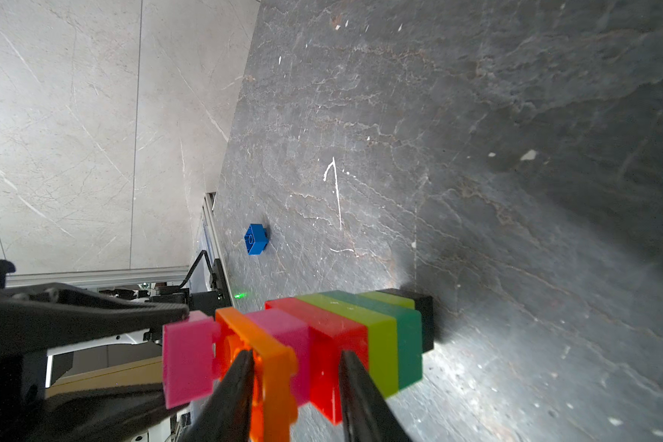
Which way would a fan aimed from the pink brick at x=187, y=362 at the green block at x=378, y=335 push the air, right or left as seen by the camera?
A. left B. right
B. right
If you index the photo as a matrix with rows counted from the top, does the green block at x=378, y=335 sit in an earlier row than the loose blue lego brick at x=255, y=239?
A. no B. yes
A. no
In a selfie-style mirrored version of this photo, is the pink brick at x=187, y=362 on the left side?
A. no B. yes
A. no
